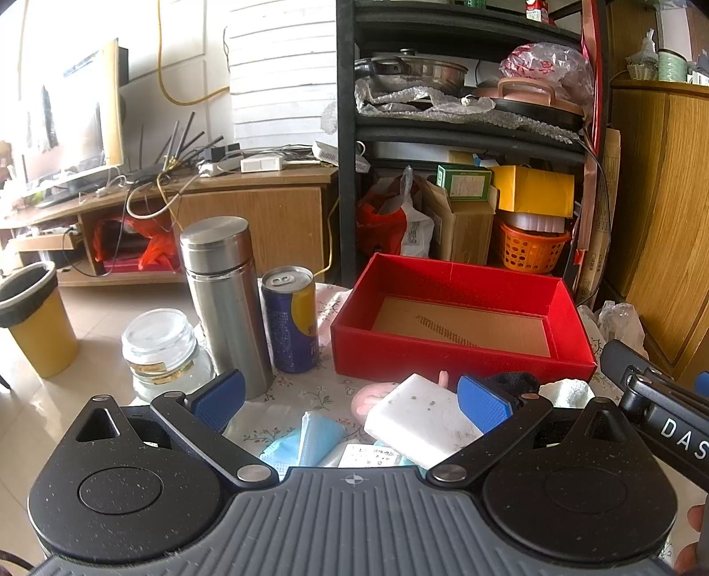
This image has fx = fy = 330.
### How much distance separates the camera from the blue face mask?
Estimated at 0.226m.

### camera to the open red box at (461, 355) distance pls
Looks like 0.301m.

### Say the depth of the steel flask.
0.267m or so.

